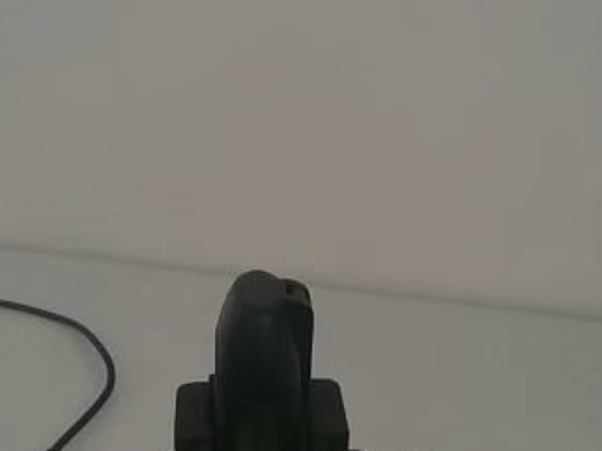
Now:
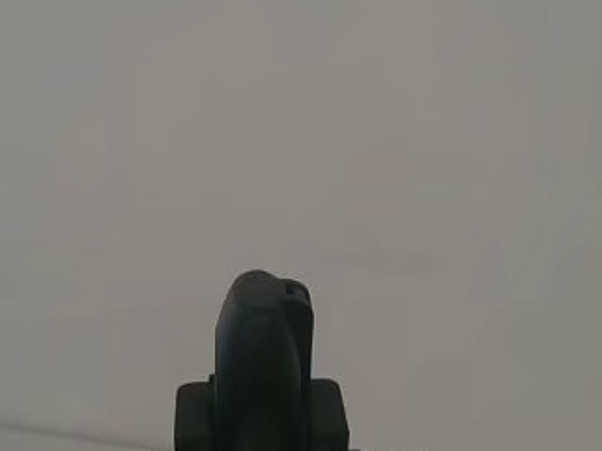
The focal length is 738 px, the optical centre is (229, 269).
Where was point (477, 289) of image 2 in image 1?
[387, 92]
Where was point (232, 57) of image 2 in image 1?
out of view
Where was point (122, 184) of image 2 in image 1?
out of view
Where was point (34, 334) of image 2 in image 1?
out of view
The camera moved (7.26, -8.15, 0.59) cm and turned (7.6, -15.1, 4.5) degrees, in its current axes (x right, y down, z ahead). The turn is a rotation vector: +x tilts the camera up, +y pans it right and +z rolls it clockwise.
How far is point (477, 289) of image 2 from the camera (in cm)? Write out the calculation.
Same point in image 1: (387, 92)
Lens distortion: small
With the camera's turn undone = (387, 92) rotated by (-7.6, 15.1, -4.5) degrees = (589, 161)
Parallax in y = 161 - 289 = -128 px
Pixels from centre = 161 - 269 = -108 px
Depth = (focal length * move down - pixels from centre * move ahead) / parallax = (738 * (-8.15) - (-108) * 0.59) / (-128) = (-6014.7 - (-63.72)) / (-128) = -5950.98 / (-128) = 46.5 cm
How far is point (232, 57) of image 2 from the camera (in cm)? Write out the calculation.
Same point in image 1: out of view, so can't triangulate
Depth ≈ 47.8 cm
